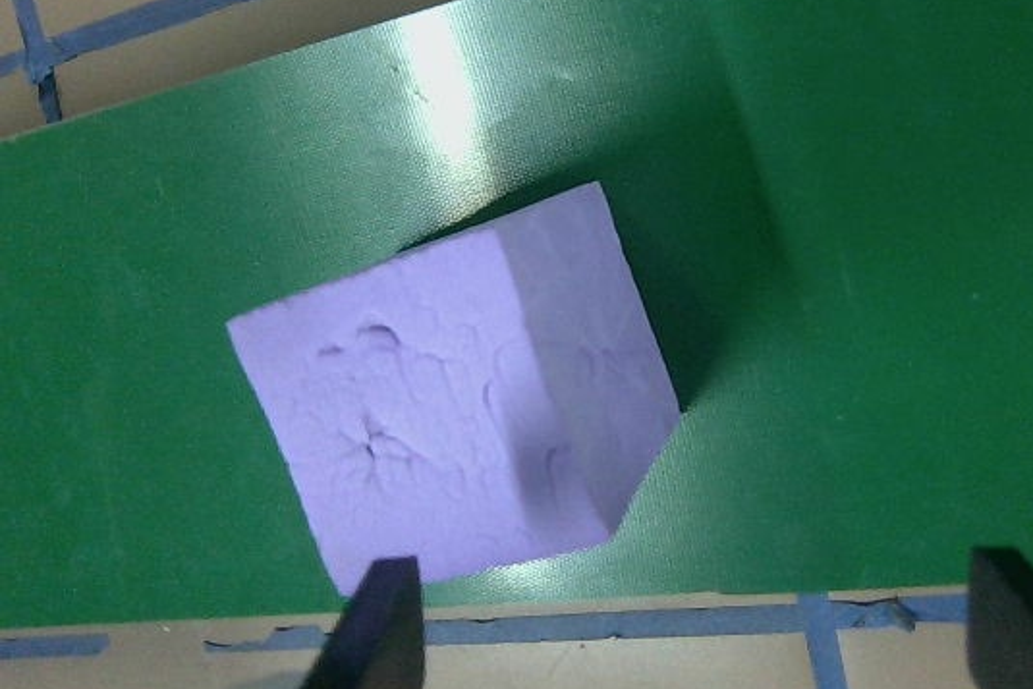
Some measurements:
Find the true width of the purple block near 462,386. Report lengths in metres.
Something like 0.083 m.
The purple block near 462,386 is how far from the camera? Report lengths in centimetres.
Roughly 15.9 cm from the viewpoint.
